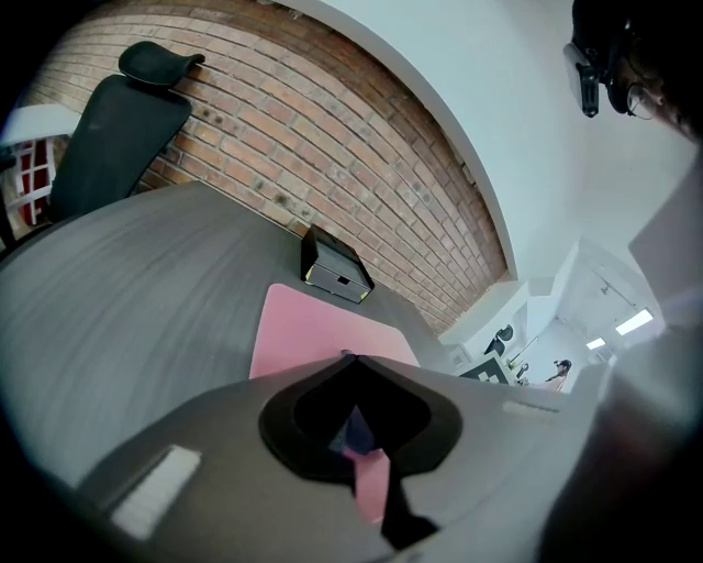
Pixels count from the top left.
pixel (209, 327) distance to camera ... 17 centimeters
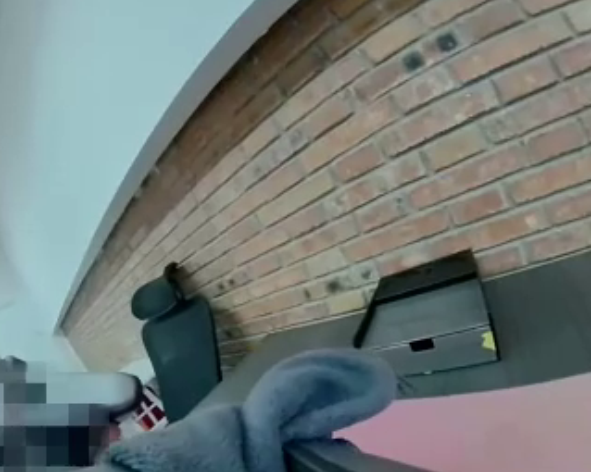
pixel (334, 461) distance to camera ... 7 centimeters
